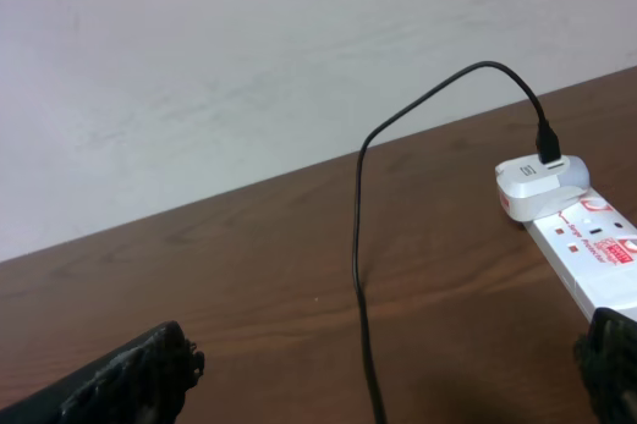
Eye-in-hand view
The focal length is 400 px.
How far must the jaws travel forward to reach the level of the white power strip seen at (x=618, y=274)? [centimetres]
Close to 14.5 centimetres.
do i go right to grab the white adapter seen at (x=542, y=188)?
Yes
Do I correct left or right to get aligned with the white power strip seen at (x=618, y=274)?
right
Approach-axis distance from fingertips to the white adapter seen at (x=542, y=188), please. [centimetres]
That'd be 21.9 centimetres.
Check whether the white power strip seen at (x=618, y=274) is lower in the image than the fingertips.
No.
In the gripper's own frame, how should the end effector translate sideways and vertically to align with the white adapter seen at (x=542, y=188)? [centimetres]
You'd move 12.9 centimetres to the right and 4.5 centimetres down.
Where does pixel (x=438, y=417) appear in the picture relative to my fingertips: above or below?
Pixel (x=438, y=417) appears below the fingertips in the picture.
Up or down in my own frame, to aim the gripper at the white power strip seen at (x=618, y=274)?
It's down.
